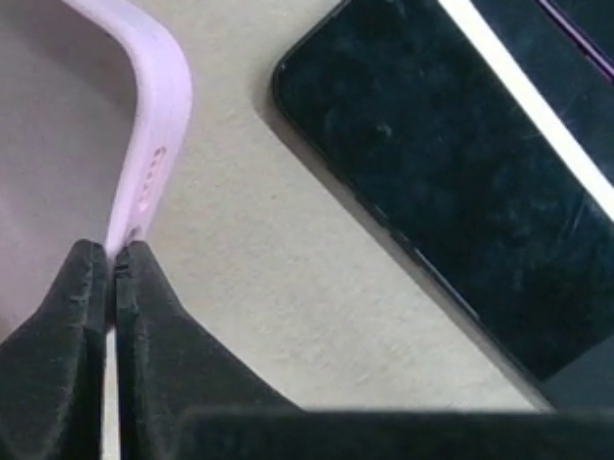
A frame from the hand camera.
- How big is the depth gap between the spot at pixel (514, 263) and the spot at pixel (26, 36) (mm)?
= 100
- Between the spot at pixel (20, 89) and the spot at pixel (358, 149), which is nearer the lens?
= spot at pixel (20, 89)
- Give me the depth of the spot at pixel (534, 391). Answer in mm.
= 260
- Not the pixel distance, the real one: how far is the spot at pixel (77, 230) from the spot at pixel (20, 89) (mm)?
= 30
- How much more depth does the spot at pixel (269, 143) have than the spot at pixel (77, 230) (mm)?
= 94
